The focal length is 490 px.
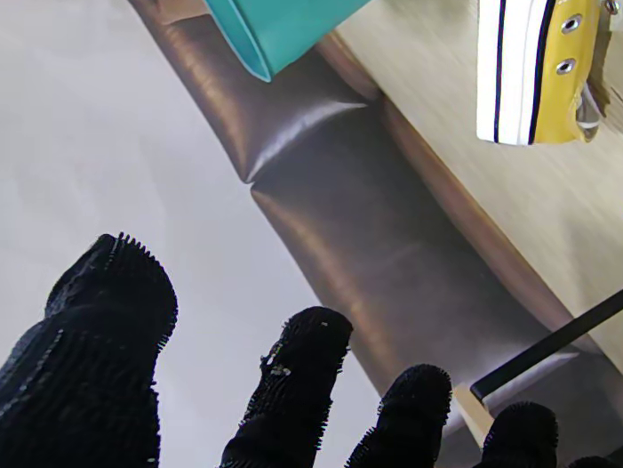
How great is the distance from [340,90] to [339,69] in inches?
1.36

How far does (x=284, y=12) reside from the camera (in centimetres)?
39.3

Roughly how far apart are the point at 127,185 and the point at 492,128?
1.770ft

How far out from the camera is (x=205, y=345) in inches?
23.59

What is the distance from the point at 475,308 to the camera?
21.23 inches

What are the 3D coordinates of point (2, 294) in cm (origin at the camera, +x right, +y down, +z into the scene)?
(-40.9, 8.1, 64.8)

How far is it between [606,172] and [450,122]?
8.80 inches

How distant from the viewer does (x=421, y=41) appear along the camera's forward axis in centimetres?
48.8

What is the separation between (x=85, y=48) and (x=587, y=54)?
29.48 inches

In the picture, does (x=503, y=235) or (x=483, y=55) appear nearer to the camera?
(x=483, y=55)

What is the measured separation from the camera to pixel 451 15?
411 mm

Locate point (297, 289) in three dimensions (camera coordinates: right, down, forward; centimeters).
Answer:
(-1.7, 7.1, 60.8)

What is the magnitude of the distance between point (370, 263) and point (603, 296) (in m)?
0.258

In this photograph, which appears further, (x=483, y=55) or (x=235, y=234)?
(x=235, y=234)

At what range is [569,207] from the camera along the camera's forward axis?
0.398m

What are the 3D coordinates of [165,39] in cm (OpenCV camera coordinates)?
(-22.2, -29.4, 77.6)

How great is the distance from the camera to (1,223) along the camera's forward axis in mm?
686

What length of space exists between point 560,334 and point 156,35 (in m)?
0.711

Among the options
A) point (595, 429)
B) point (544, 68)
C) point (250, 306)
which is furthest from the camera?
point (250, 306)

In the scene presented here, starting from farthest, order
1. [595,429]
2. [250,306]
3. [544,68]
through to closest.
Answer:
[250,306] → [595,429] → [544,68]

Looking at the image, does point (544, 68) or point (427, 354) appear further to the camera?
point (427, 354)

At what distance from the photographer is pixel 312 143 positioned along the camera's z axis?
682 millimetres

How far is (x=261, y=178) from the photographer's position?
67.8 centimetres
